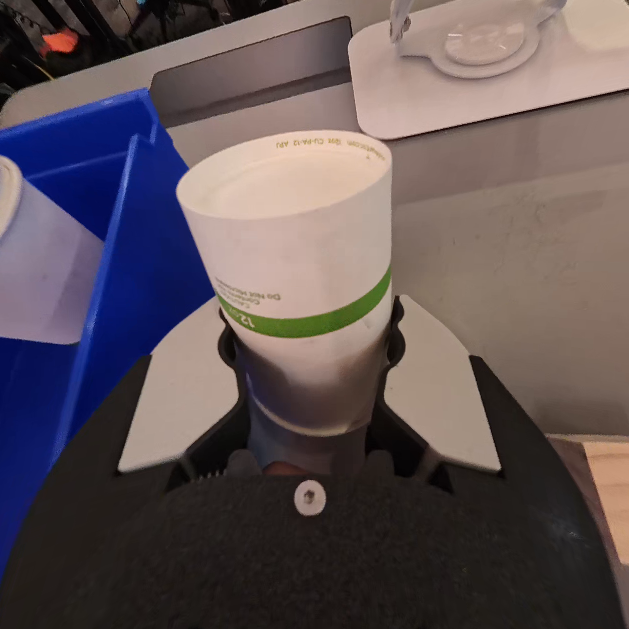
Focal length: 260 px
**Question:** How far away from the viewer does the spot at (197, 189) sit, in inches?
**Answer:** 3.1 in.

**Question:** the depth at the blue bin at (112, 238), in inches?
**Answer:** 4.1 in.

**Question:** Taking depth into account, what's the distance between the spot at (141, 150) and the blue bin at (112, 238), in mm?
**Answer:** 52 mm.

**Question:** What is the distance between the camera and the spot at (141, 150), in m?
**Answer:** 0.126 m.

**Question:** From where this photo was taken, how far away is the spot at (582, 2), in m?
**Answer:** 0.229 m.

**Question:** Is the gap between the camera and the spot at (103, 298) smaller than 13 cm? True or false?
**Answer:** True.

